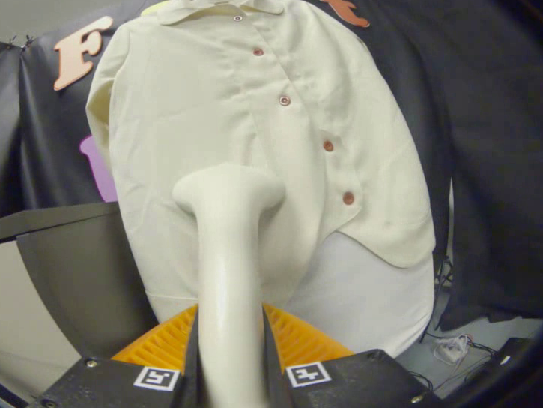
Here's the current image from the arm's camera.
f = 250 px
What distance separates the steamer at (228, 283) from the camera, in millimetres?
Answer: 124 millimetres
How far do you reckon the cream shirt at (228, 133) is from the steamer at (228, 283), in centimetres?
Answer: 21.0 centimetres
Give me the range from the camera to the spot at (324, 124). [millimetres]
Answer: 307 millimetres
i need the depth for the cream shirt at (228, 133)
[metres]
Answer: 0.274 metres
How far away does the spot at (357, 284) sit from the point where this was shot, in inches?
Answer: 11.2 inches
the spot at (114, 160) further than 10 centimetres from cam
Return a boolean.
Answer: true
